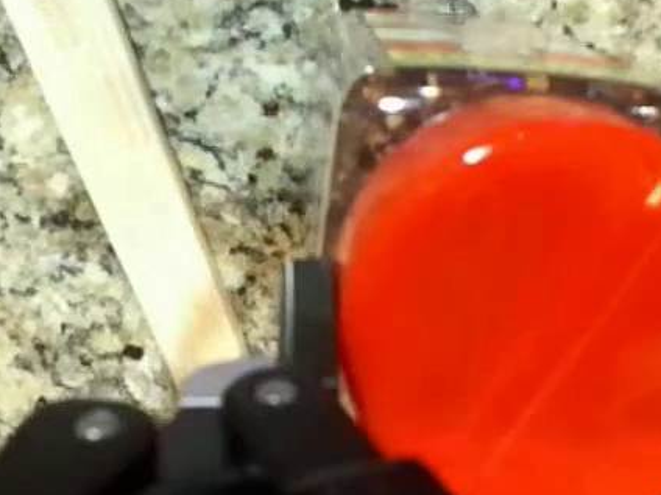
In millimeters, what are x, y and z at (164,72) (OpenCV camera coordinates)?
(-41, -44, 282)

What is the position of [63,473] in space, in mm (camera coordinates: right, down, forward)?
(-25, 21, 108)

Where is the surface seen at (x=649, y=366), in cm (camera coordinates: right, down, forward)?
(4.0, 1.5, 14.3)

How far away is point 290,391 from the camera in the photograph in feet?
0.408

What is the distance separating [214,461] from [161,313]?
0.570 ft

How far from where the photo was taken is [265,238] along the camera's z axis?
0.960 ft

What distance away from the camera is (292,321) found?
0.478ft

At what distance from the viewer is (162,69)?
28.2 cm

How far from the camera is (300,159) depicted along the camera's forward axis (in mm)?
288

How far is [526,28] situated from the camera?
11.07 inches

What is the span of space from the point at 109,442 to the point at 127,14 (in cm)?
18.5

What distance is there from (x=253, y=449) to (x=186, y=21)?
18.3cm

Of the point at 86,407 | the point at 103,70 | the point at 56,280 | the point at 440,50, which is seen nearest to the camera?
the point at 86,407

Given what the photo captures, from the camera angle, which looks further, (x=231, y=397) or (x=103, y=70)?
(x=103, y=70)

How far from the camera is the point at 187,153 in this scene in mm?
287

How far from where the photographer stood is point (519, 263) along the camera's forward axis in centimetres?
13.8

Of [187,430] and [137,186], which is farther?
[137,186]

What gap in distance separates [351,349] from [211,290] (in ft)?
0.495

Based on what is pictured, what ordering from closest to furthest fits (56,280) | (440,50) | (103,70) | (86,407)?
1. (86,407)
2. (440,50)
3. (103,70)
4. (56,280)

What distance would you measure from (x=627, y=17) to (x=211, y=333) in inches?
5.14

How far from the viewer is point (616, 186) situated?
0.448ft

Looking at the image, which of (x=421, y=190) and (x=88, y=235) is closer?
(x=421, y=190)

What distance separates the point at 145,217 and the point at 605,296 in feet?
0.542
